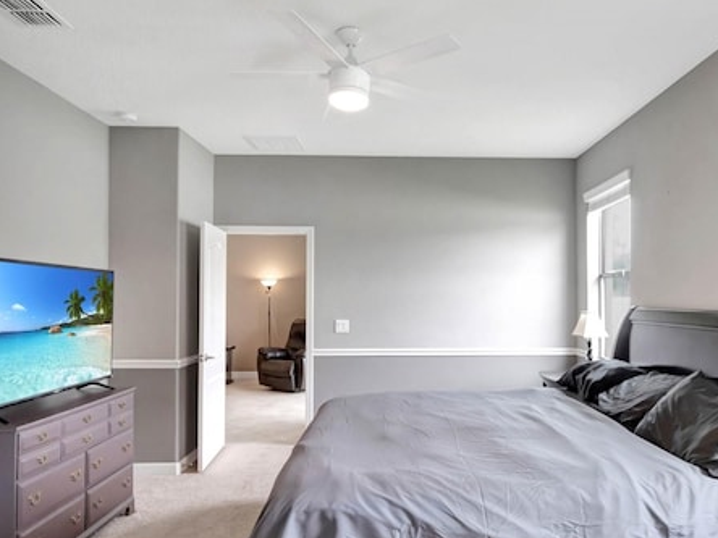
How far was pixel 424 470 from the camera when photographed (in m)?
1.88

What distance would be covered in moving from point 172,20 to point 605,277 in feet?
12.3

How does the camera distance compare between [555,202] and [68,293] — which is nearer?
[68,293]

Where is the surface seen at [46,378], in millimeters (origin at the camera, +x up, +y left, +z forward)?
(-607, 1689, 2987)

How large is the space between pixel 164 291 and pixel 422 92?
2.52 meters

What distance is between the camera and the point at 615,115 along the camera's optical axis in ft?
12.1

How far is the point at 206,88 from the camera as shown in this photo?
3.50 metres

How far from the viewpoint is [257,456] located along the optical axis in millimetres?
4588

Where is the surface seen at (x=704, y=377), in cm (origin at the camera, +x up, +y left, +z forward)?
(-54, -173, 241)

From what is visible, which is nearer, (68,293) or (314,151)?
(68,293)

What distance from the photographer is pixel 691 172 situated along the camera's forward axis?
116 inches

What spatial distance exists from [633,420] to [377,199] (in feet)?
10.3

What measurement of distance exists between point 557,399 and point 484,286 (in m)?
1.94

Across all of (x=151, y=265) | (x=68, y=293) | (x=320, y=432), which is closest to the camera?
(x=320, y=432)

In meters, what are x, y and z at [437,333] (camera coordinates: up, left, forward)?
(-0.62, -0.76, 4.89)

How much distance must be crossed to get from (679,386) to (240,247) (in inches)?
299

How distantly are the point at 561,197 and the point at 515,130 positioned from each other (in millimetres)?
1153

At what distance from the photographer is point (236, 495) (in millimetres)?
3690

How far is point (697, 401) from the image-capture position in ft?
6.93

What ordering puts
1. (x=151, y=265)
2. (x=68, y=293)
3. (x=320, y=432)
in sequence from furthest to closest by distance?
1. (x=151, y=265)
2. (x=68, y=293)
3. (x=320, y=432)

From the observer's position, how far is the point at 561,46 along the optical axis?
2711 millimetres

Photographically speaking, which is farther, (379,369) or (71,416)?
(379,369)

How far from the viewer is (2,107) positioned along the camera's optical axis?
324cm
